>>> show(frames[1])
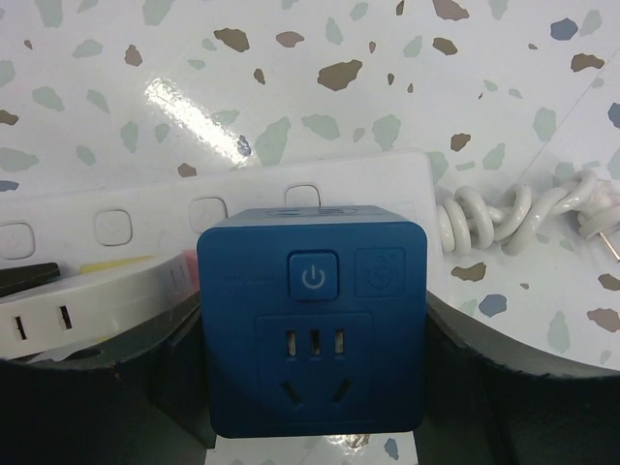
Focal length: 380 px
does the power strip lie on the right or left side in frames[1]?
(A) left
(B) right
(A) left
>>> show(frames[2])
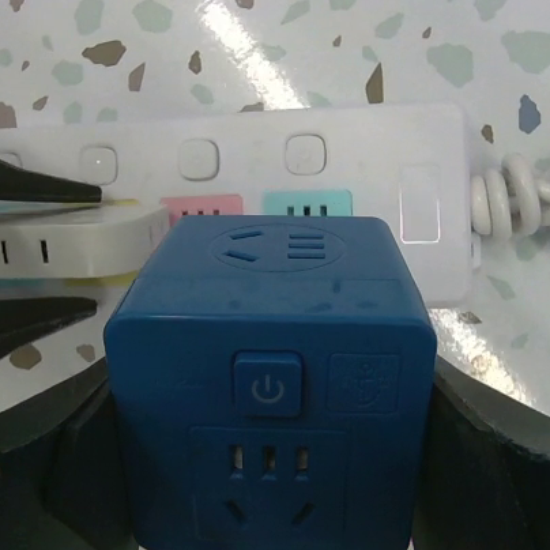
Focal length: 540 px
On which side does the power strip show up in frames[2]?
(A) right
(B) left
(A) right
